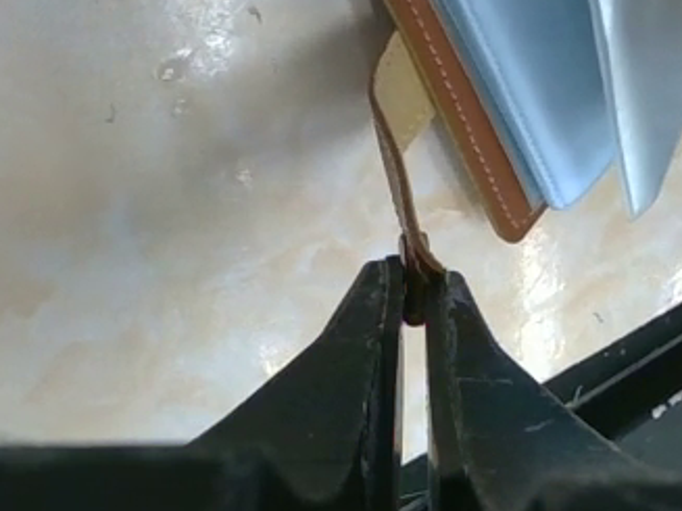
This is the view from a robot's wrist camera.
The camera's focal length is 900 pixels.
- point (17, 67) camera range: 14.2 cm
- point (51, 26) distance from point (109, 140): 2.2 cm
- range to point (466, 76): 17.0 cm
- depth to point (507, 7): 16.2 cm
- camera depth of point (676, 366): 28.4 cm
